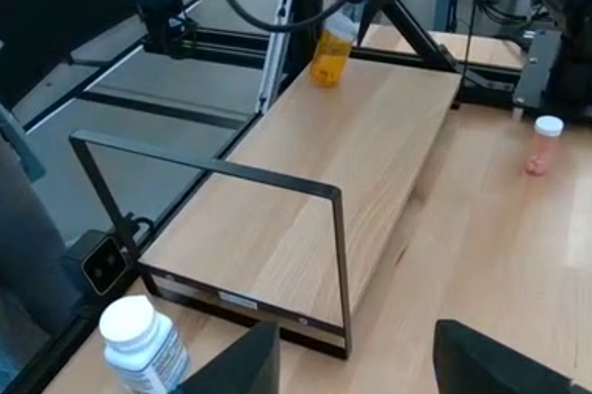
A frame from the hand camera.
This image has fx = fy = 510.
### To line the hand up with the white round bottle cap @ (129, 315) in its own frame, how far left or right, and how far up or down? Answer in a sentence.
Move the gripper 14.7 centimeters to the left and 11.1 centimeters down.

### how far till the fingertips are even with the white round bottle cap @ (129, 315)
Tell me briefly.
23.0 centimeters from the fingertips.

